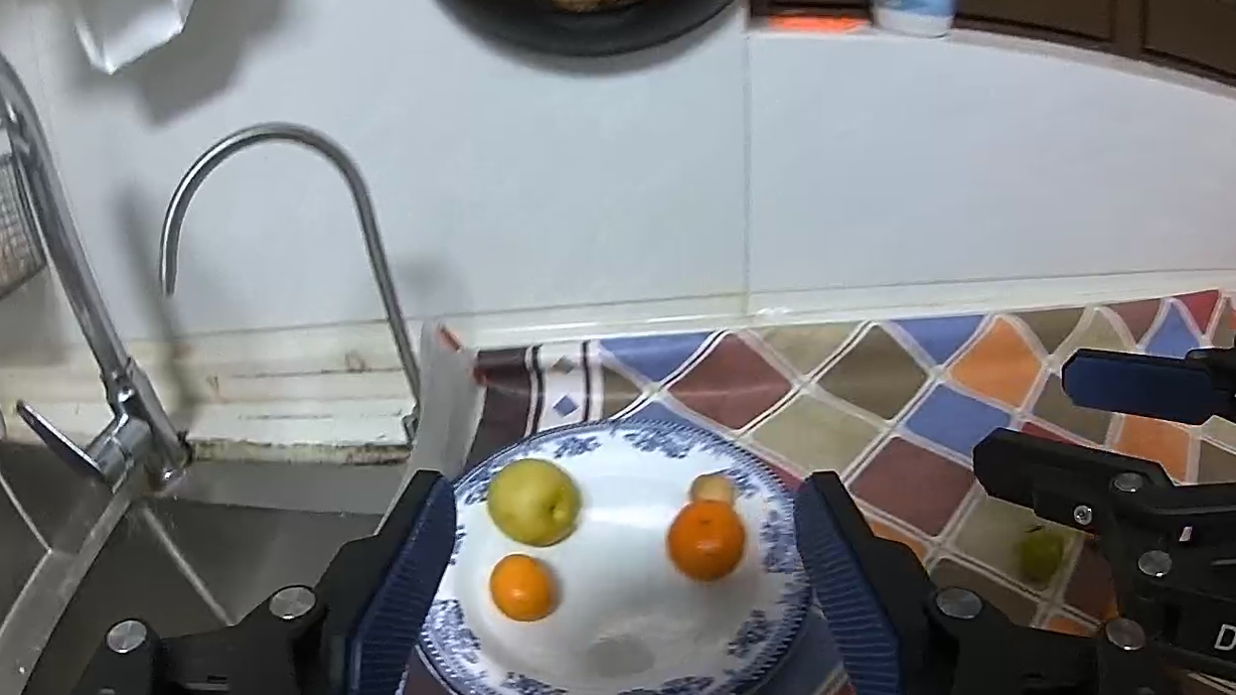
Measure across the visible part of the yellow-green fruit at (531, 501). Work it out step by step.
Actual span ≈ 4.9 cm
Edges: (489, 487), (577, 516)
Span in pixels = sqrt((577 - 489)^2 + (516 - 487)^2) = 93 px
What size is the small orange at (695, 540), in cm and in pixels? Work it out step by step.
Actual span ≈ 3.9 cm
Edges: (667, 540), (745, 540)
Span in pixels = 745 - 667 = 78 px
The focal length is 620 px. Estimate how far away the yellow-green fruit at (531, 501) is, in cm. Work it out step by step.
Distance from the camera = focal length * actual span / span in pixels = 620 * 4.9 / 93 = 32.7 cm
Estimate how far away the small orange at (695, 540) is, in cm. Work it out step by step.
Distance from the camera = focal length * actual span / span in pixels = 620 * 3.9 / 78 = 31.0 cm
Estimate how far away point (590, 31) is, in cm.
32.7
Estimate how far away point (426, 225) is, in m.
0.412
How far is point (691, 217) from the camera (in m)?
0.412
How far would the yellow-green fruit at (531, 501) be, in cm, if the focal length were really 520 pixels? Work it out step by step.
Distance from the camera = focal length * actual span / span in pixels = 520 * 4.9 / 93 = 27.4 cm
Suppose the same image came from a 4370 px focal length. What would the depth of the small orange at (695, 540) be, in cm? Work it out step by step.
Distance from the camera = focal length * actual span / span in pixels = 4370 * 3.9 / 78 = 218.5 cm
